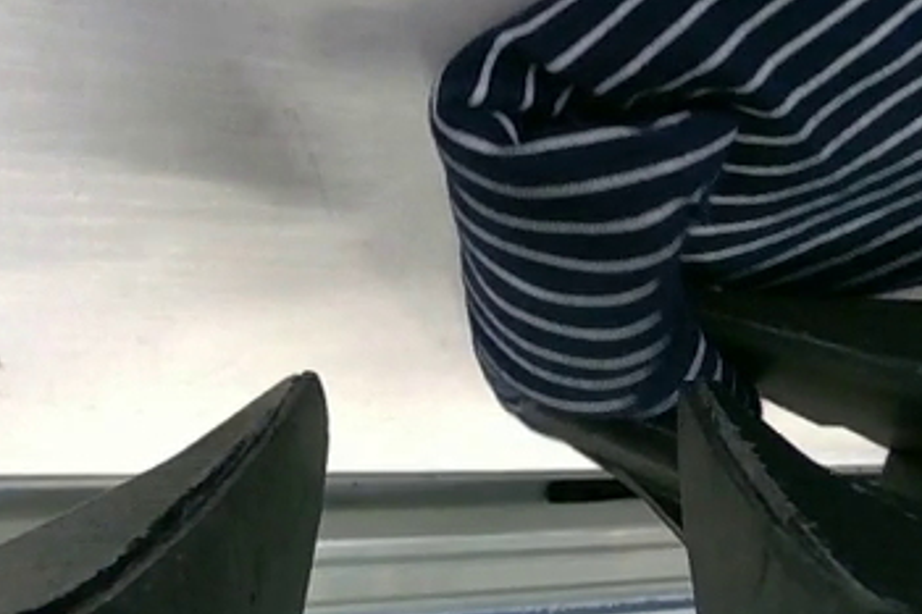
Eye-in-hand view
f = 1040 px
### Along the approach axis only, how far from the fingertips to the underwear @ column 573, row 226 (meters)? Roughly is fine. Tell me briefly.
The approach-axis offset between the TCP and the underwear @ column 573, row 226 is 0.02 m.

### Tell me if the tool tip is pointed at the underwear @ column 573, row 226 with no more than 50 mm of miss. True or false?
true

